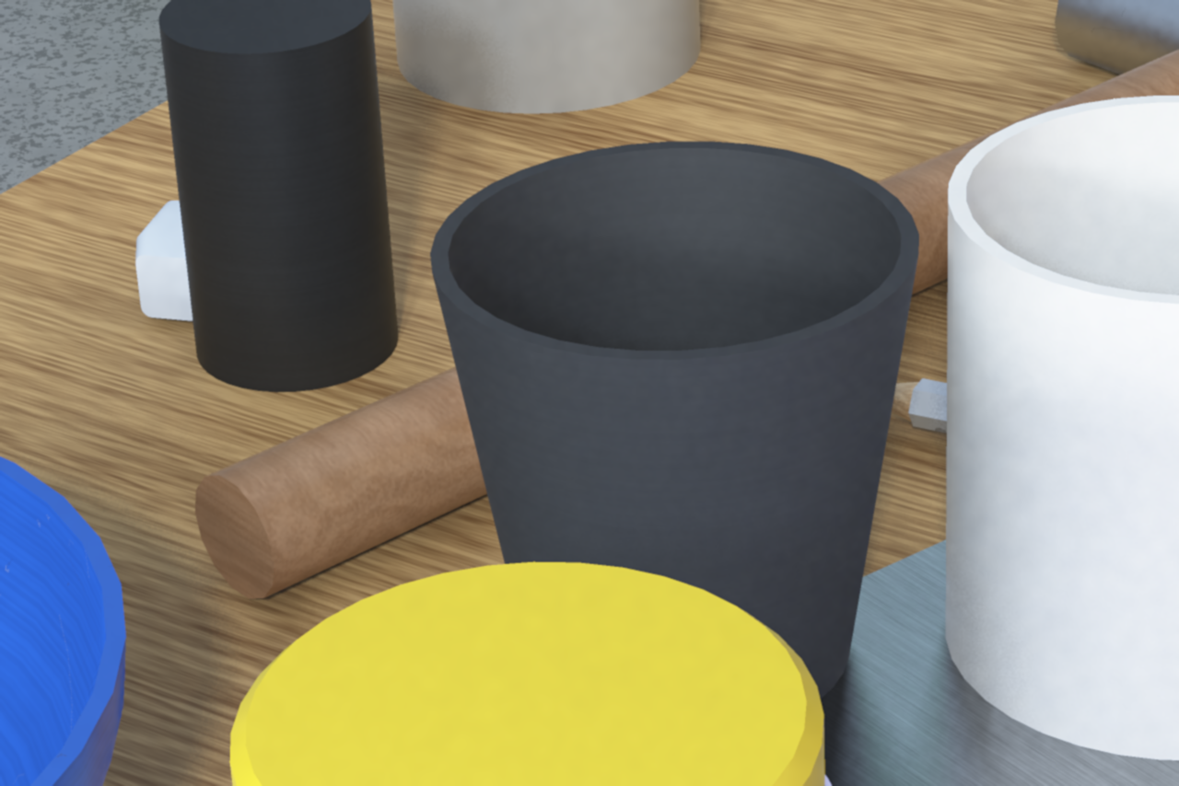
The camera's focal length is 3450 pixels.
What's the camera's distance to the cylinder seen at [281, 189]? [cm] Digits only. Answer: 69.0
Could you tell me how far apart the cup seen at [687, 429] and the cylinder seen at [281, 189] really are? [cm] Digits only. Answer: 16.6
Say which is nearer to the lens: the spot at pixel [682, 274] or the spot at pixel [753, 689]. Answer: spot at pixel [753, 689]
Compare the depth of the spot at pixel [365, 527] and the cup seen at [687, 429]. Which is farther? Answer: spot at pixel [365, 527]
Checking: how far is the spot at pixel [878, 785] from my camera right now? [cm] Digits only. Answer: 57.7
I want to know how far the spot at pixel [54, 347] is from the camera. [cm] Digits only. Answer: 73.4
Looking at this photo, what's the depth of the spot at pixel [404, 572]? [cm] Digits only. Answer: 64.8
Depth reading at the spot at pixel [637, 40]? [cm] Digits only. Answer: 82.7
